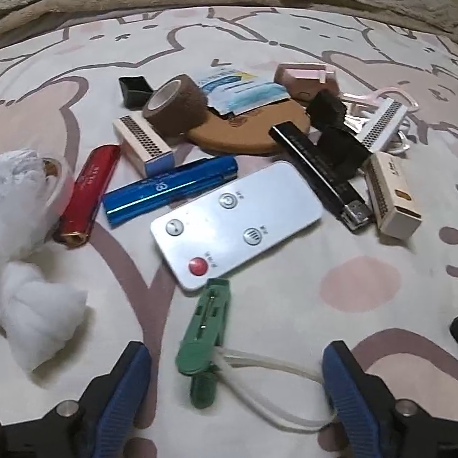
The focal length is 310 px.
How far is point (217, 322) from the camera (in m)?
0.114
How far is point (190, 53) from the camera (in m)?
0.292
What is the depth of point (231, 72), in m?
0.240
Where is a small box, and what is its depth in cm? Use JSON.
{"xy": [397, 212], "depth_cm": 14.1}
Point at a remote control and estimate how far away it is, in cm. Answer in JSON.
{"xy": [207, 237], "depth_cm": 14.3}
